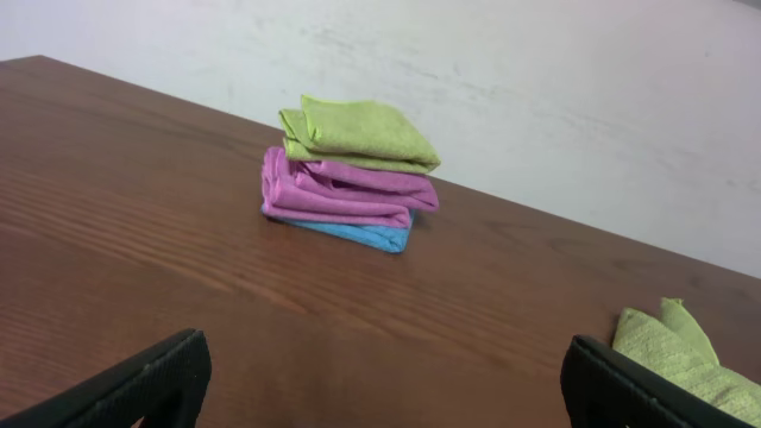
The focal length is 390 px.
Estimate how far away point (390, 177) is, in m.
0.396
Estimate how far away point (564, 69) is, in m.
0.562
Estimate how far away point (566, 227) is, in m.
0.609
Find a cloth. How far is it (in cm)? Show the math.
Position in the image: (358, 132)
Opposite edges: (283, 127), (425, 140)
Size in pixels = sqrt((425 - 283)^2 + (140 - 127)^2) = 143 px
True size ≈ 15.0 cm
Depth = focal length * true size / size in pixels = 390 * 15.0 / 143 = 40.9 cm
